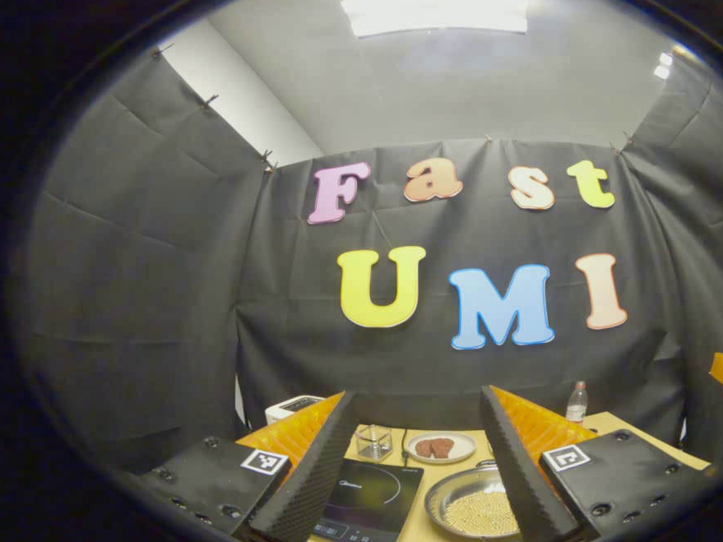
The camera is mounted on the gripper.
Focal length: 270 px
whether point (619, 316) is farther from the viewer than point (348, 141)
Answer: No.
Quick one: depth of point (554, 257)? Report lengths in centimeters.
Answer: 78.4 cm.
how far between point (269, 230) and point (348, 141)
Report lengths in centimeters.
Answer: 238.5 cm.
What is the distance between point (599, 172) and point (619, 316), measured point to point? Report lengths in centimeters.
Answer: 77.1 cm.
I'd like to know the distance between point (554, 257) and point (200, 245). Report lengths in centimeters.
Answer: 145.7 cm.
